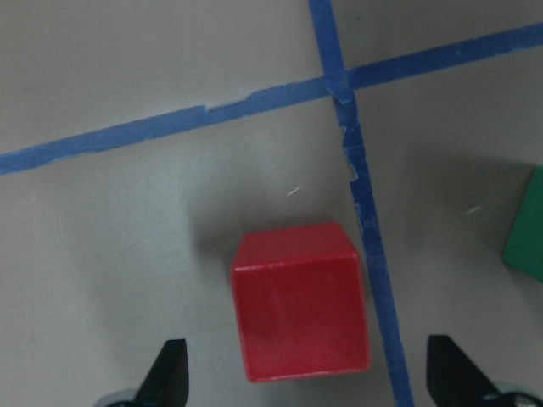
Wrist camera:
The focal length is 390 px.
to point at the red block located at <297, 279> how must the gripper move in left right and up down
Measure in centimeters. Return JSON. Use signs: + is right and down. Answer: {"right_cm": -0.4, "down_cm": -3.2}
